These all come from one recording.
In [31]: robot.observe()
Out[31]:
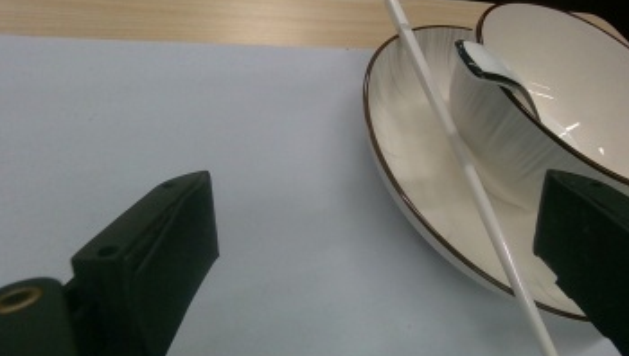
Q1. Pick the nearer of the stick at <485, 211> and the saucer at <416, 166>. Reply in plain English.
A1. The stick is nearer the lens.

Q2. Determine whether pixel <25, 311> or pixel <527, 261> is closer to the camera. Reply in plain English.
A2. Pixel <25, 311>.

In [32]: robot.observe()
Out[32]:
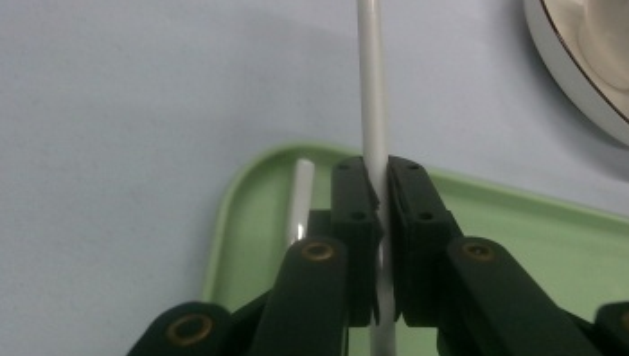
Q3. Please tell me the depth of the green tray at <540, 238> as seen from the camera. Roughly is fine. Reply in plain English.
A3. Maybe 19 centimetres.

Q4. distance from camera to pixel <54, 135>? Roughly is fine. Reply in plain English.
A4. Around 13 centimetres.

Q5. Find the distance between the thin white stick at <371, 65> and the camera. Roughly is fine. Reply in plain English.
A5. That's 11 centimetres.

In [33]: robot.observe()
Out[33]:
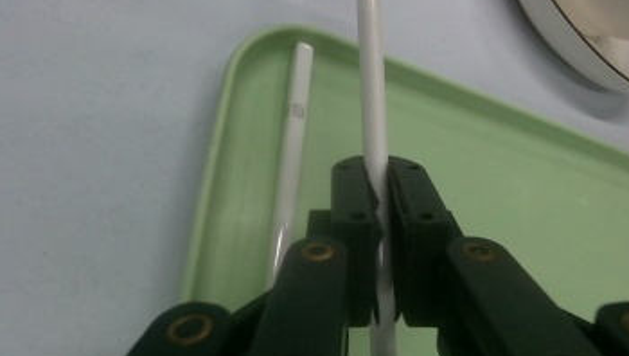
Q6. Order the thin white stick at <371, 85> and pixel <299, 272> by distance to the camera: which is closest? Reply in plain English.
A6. Pixel <299, 272> is in front.

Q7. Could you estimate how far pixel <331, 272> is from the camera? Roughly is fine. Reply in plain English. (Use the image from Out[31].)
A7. Approximately 17 centimetres.

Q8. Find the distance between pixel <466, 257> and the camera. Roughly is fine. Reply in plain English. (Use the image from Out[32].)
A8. It's 7 centimetres away.

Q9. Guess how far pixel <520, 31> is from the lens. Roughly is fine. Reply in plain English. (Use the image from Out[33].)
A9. I'd estimate 26 centimetres.

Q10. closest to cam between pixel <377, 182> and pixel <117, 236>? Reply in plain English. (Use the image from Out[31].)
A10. Should be pixel <117, 236>.

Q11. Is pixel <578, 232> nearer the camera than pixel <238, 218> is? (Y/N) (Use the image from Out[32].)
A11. N.

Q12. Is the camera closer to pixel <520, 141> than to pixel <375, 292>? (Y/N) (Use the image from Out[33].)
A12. N.

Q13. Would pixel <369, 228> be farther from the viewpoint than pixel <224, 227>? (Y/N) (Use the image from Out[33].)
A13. N.

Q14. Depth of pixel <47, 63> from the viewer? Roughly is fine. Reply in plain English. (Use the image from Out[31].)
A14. Pixel <47, 63> sits about 19 centimetres away.

